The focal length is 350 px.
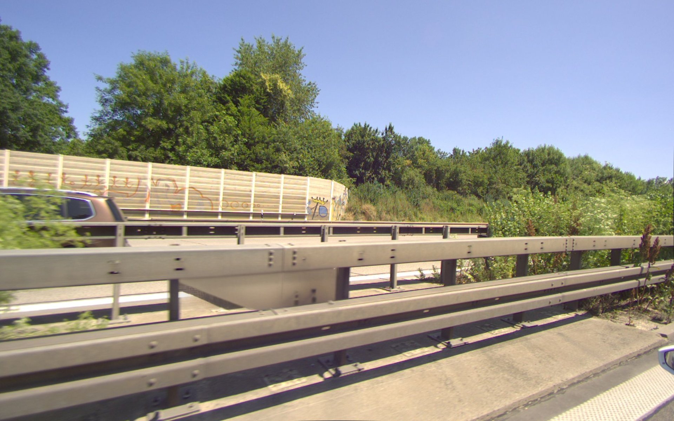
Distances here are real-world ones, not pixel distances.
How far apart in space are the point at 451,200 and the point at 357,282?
3410cm

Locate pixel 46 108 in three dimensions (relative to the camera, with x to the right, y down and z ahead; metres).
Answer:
(-30.69, -10.54, 36.22)

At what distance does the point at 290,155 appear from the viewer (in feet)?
90.7

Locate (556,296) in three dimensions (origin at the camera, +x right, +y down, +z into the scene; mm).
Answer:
(2559, 941, 4071)

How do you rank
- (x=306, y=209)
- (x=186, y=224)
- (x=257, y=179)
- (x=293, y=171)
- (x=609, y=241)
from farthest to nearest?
(x=293, y=171), (x=306, y=209), (x=257, y=179), (x=609, y=241), (x=186, y=224)

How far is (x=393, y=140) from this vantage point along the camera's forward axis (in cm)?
3749

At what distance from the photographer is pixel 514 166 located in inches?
1965

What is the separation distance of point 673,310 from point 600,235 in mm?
1299

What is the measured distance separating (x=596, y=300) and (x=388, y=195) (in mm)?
30032

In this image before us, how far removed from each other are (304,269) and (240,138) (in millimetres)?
24771

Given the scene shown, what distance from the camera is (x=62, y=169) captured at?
17731 millimetres

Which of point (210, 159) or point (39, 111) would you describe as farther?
point (39, 111)

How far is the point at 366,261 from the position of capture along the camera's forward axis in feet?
9.27

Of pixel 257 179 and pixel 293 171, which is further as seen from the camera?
pixel 293 171

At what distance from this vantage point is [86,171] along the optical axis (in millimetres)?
18192

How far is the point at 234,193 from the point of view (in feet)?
72.8

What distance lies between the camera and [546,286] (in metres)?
3.91

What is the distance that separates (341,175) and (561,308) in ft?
94.3

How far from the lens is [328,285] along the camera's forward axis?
114 inches

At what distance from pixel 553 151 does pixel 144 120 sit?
56.4 metres

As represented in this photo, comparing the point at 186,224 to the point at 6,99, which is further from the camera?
the point at 6,99

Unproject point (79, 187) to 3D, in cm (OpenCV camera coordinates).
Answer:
(-1361, -129, 1808)

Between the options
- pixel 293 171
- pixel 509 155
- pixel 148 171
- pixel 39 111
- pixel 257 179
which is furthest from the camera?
pixel 509 155
